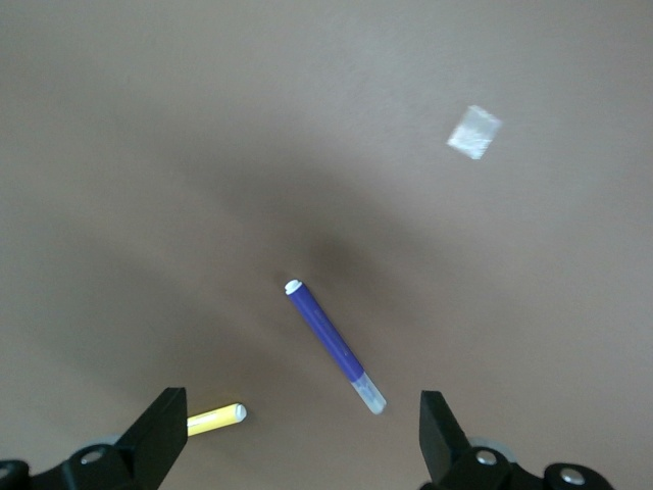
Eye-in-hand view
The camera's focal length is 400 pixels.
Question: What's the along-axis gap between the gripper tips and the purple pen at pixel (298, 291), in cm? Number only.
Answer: 14.6

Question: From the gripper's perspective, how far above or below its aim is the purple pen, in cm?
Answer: up: 1.7

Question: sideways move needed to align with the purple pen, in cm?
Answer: left: 1.4

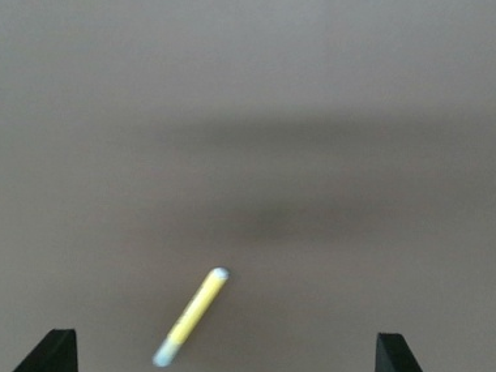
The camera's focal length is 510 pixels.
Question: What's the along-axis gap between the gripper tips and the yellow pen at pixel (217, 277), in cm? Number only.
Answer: 34.2

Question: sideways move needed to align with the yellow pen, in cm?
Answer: left: 3.4

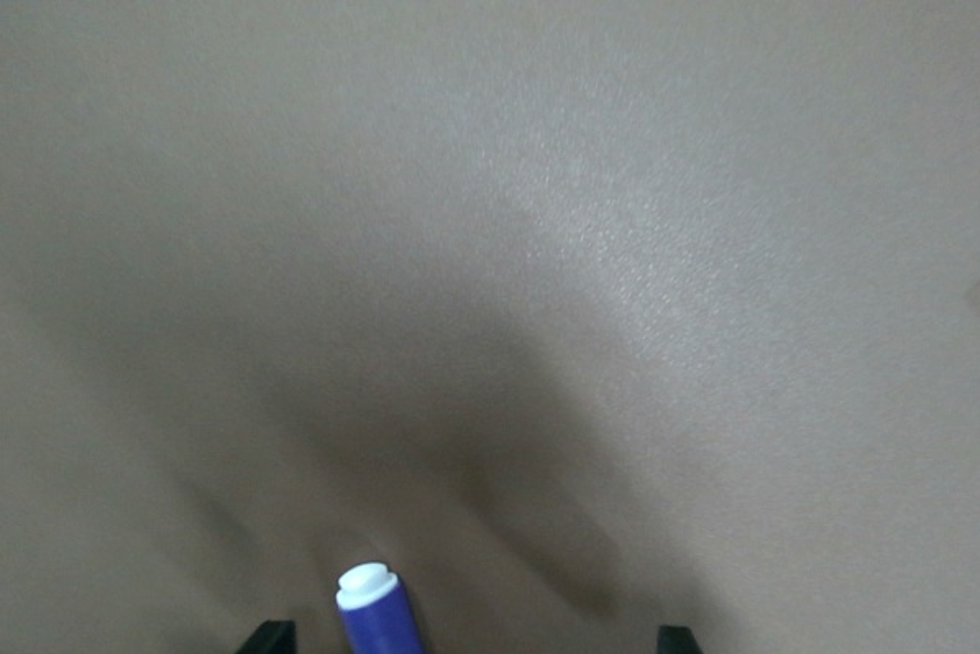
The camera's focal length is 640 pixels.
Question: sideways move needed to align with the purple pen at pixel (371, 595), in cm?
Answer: left: 2.4

